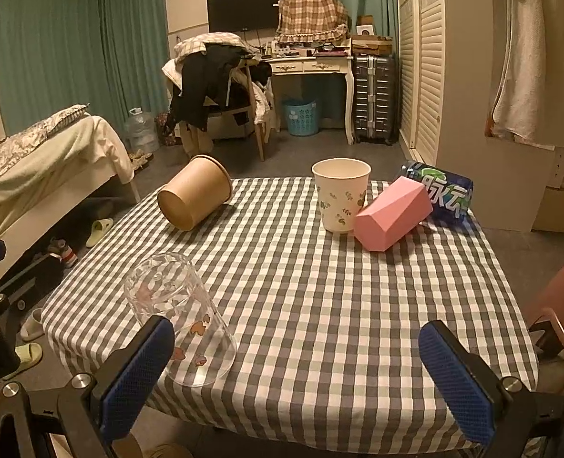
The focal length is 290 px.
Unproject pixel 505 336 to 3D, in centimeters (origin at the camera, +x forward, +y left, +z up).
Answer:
(20.9, -21.4, -10.4)

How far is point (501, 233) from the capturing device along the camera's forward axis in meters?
1.144

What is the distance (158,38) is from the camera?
8.519 ft

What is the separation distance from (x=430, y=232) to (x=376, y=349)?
195mm

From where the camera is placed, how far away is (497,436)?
40 millimetres

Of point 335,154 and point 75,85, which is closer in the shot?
point 335,154

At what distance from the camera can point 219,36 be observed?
150.7 centimetres

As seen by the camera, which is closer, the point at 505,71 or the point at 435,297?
the point at 435,297

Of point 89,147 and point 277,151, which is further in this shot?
point 277,151

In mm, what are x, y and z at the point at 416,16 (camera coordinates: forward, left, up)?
(1327, -808, 1330)

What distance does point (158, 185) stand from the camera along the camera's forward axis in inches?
76.25

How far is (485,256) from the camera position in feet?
1.003

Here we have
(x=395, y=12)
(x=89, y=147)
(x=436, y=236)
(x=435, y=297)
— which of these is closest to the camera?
(x=435, y=297)

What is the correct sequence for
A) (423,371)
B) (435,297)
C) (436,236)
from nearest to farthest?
1. (423,371)
2. (435,297)
3. (436,236)

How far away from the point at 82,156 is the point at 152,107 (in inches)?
87.29

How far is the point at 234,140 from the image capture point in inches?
100.01

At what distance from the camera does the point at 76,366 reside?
0.269 m

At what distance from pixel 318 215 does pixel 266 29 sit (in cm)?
259.8

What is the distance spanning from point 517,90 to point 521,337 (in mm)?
1115

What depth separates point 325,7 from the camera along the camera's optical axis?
1.977 metres

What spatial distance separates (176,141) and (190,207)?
2.671 meters

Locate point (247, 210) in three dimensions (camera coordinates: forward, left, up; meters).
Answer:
(0.456, 0.054, 0.029)

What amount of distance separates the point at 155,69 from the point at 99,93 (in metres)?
0.826
